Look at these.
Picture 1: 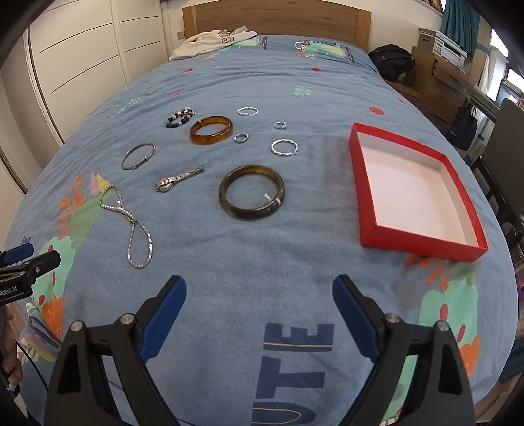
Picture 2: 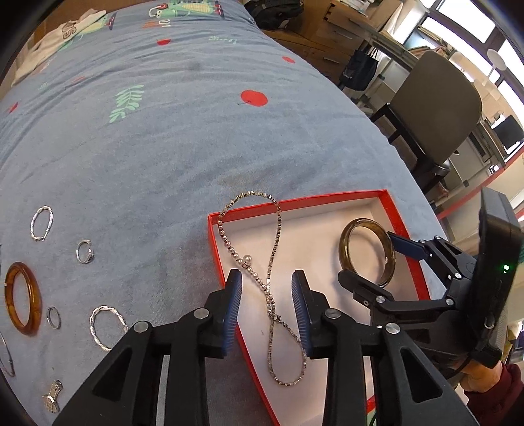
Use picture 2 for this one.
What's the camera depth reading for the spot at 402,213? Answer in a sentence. The range from the camera to the spot at 402,213 is 25.5cm.
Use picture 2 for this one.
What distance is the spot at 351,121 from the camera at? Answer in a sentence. The spot at 351,121 is at a depth of 33.9cm.
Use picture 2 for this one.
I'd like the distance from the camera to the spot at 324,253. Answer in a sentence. The distance from the camera to the spot at 324,253 is 19.5cm.
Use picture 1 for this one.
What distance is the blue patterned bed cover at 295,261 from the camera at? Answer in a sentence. The image puts the blue patterned bed cover at 295,261 at a depth of 18.6cm.
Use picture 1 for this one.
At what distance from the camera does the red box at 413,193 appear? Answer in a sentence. From the lens, the red box at 413,193 is about 23.3cm away.
